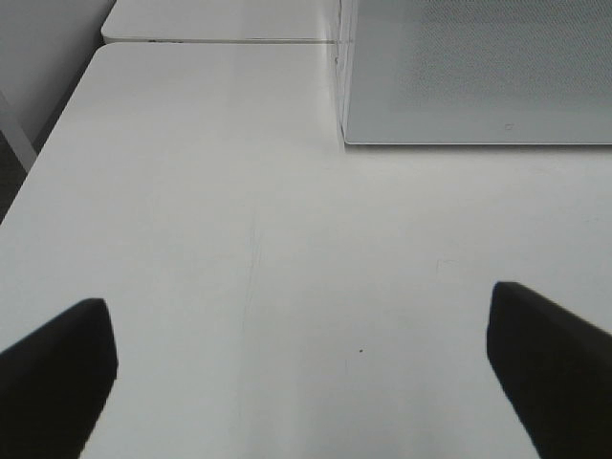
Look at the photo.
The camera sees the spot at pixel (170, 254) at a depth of 43.8 cm.
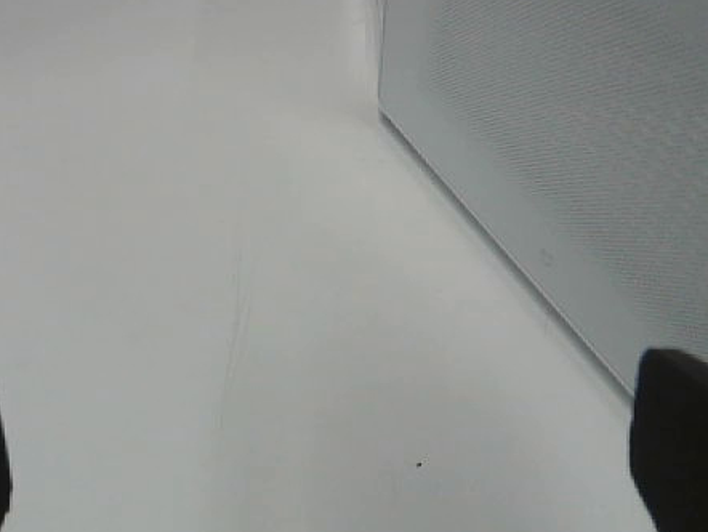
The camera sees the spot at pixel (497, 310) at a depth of 43.6 cm.
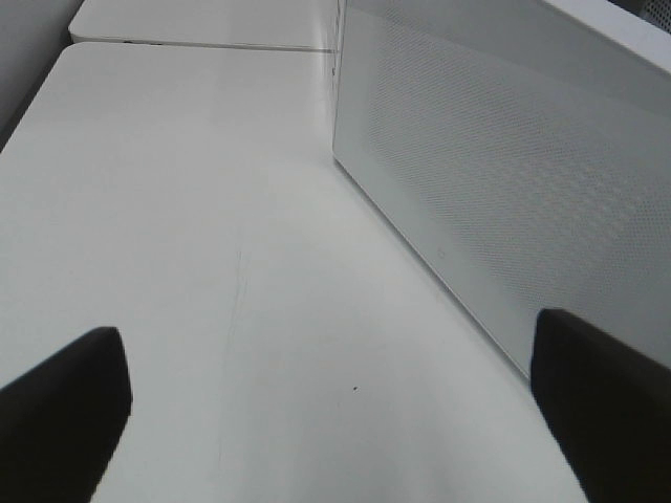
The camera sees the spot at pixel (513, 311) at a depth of 37.9 cm.
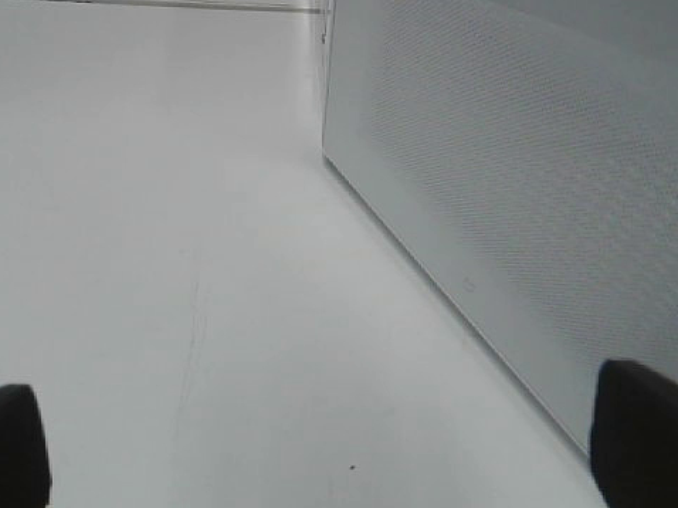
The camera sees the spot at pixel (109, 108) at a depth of 57.4 cm.
